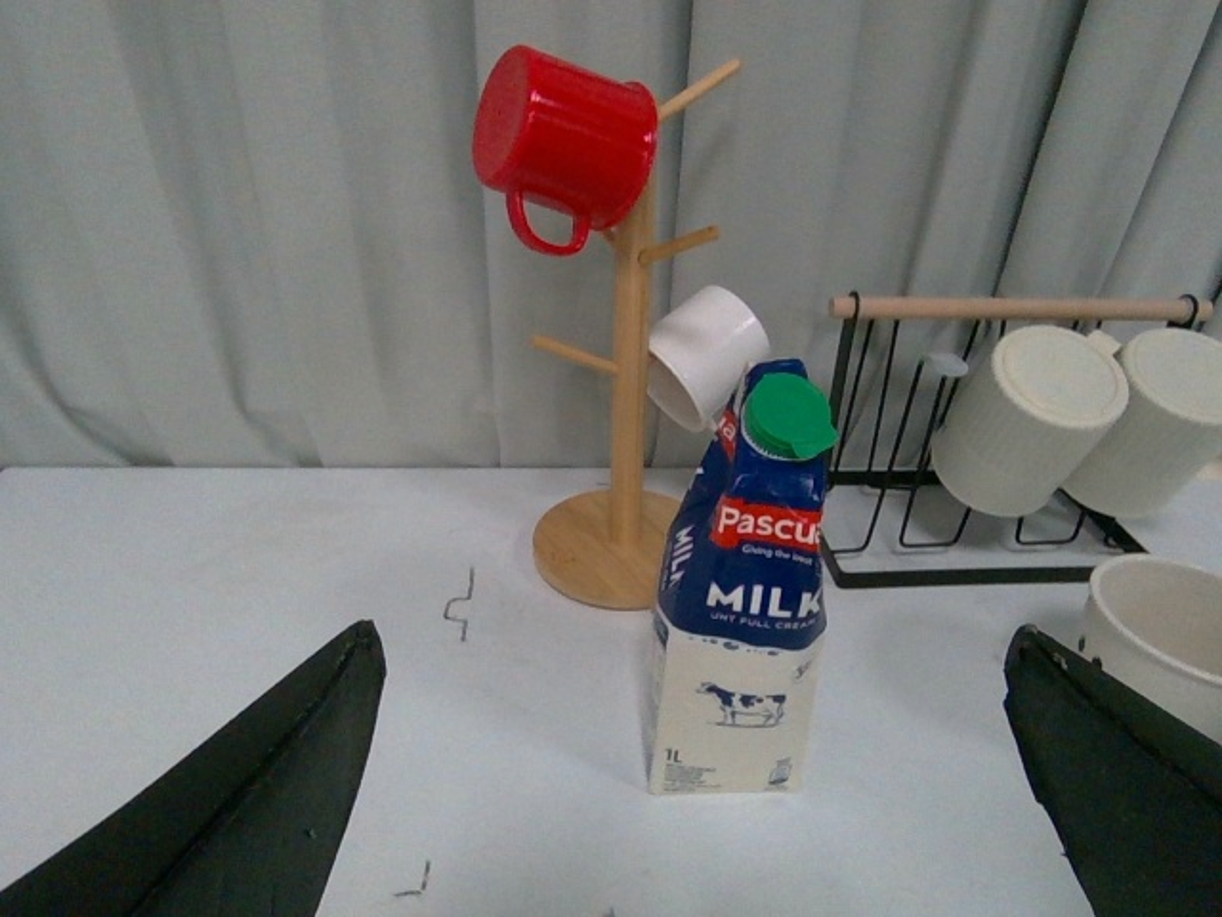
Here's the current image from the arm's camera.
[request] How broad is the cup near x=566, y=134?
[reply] About 0.089 metres, judging by the image.
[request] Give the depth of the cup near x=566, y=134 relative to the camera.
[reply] 0.348 metres, roughly.
